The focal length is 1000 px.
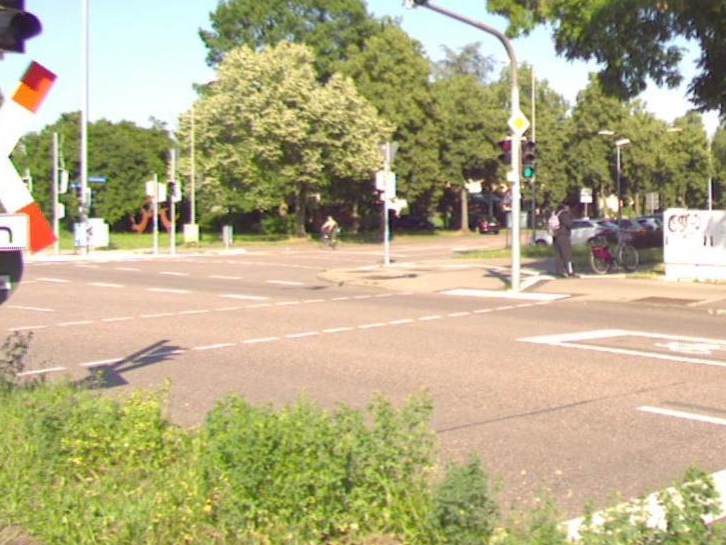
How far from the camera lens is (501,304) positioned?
1897 cm

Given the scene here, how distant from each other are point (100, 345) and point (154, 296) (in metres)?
9.86

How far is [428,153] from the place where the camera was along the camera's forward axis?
7063 cm

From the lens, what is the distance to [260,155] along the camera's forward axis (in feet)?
186

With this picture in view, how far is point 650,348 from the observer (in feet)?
36.9

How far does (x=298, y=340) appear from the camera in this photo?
12.6 m

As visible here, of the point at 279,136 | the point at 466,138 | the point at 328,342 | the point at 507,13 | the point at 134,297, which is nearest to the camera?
the point at 328,342

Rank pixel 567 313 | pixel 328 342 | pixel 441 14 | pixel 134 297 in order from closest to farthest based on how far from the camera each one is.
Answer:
1. pixel 328 342
2. pixel 567 313
3. pixel 441 14
4. pixel 134 297

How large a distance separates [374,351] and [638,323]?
16.4 feet

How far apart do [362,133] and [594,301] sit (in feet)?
137

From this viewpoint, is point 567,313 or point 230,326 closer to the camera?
point 230,326

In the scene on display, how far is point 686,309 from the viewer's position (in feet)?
52.7

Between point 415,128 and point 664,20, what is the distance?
48470 mm

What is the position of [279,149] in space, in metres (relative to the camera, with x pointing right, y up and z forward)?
(-4.47, 6.71, 57.53)

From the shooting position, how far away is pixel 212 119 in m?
57.8

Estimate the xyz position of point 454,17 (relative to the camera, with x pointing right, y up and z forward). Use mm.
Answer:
(1732, 4716, 18892)

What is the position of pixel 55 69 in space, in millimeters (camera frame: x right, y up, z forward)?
(-2010, 1338, 7214)

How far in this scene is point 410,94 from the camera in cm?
6865

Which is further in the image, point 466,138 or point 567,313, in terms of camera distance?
point 466,138

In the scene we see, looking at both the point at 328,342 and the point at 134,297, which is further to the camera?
the point at 134,297

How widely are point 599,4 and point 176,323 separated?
10.1m

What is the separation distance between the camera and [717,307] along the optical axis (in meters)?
16.0

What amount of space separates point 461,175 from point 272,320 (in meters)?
63.5
